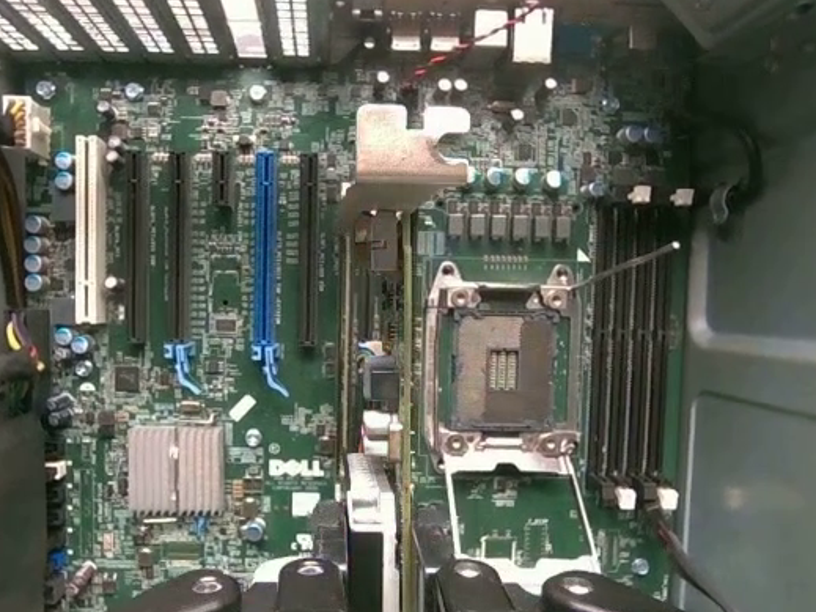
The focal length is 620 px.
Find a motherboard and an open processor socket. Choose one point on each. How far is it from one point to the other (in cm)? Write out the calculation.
Motherboard: pixel (233, 282), depth ~ 29.8 cm
Open processor socket: pixel (500, 365), depth ~ 30.2 cm
Gap across the image ~ 13.6 cm
Depth gap = 30.2 - 29.8 = 0.4 cm
Straight-line distance = sqrt(gap across the image**2 + depth gap**2) = sqrt(13.6**2 + 0.4**2) = 13.6 cm
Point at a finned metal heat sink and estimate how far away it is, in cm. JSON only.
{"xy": [175, 468], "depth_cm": 29.4}
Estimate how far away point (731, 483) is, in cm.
27.2
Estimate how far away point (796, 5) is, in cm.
21.3
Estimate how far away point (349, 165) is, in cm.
29.7
